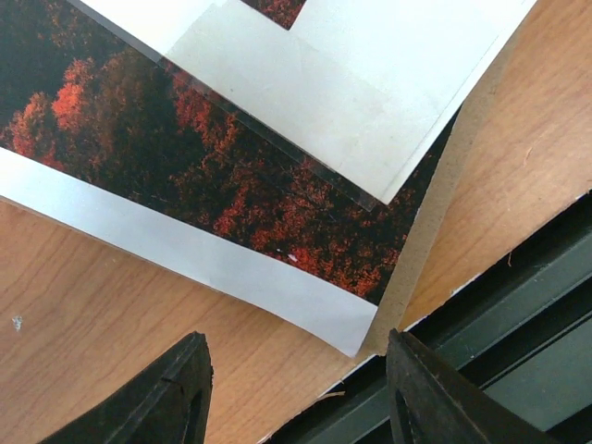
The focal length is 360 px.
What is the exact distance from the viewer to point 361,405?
0.115 meters

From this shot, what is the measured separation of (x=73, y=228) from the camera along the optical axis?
132 mm

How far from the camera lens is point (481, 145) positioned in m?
0.098

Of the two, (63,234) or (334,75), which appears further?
(63,234)

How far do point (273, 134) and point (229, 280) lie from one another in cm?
4.8

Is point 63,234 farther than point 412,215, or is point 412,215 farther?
point 63,234

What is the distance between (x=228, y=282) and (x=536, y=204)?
9.3cm

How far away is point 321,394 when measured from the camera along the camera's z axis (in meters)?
0.120

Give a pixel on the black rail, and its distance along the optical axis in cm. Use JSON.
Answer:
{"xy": [518, 305], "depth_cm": 10.0}

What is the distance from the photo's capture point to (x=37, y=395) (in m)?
0.149

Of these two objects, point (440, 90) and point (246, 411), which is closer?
point (440, 90)

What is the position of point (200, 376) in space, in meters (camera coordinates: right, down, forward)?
(-0.023, 0.038, 0.089)

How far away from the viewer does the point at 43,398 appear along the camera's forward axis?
0.488ft

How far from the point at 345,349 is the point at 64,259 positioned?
0.358 feet

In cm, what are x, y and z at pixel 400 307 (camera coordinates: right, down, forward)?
(3.2, 2.5, 10.9)

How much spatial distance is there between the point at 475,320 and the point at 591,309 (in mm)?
29

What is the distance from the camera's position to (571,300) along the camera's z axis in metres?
0.097

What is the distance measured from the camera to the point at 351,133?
0.102 metres
